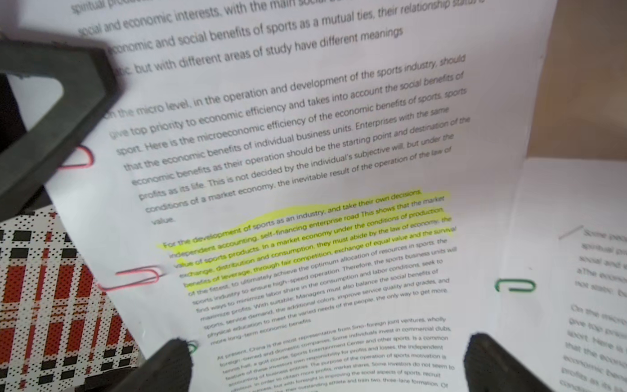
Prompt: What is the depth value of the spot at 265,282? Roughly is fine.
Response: Depth: 18 cm.

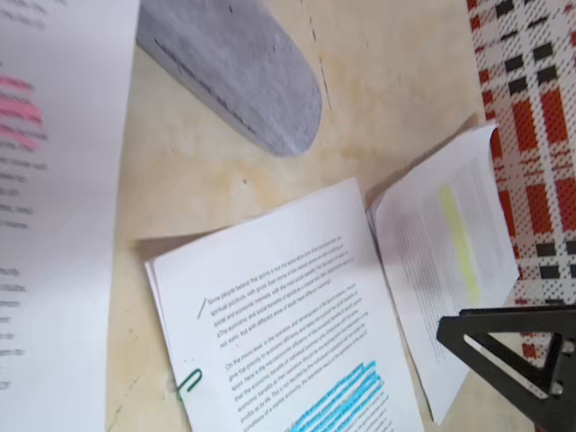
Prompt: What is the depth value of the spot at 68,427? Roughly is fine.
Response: Depth: 15 cm.

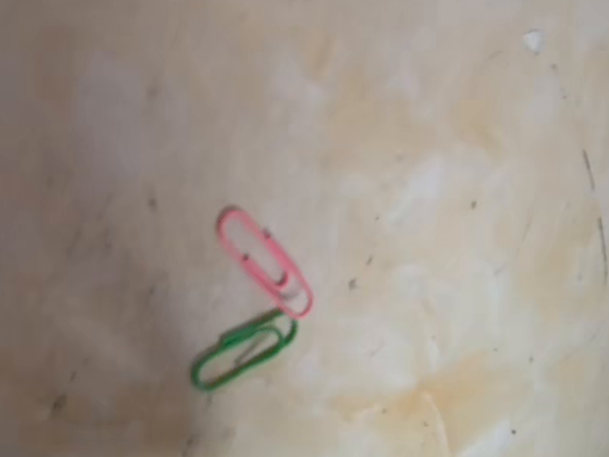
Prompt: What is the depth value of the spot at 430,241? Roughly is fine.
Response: Depth: 15 cm.

